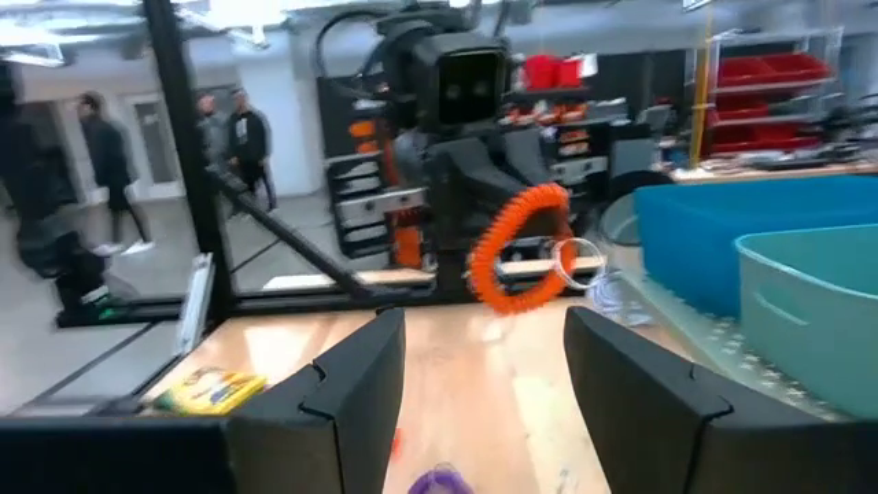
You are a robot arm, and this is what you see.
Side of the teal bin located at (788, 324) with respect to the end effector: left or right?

The answer is right.

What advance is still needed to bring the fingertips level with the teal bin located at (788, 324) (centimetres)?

The teal bin located at (788, 324): 8.4 cm.

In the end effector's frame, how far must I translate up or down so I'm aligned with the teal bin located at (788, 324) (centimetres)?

Shift 4.9 cm down.

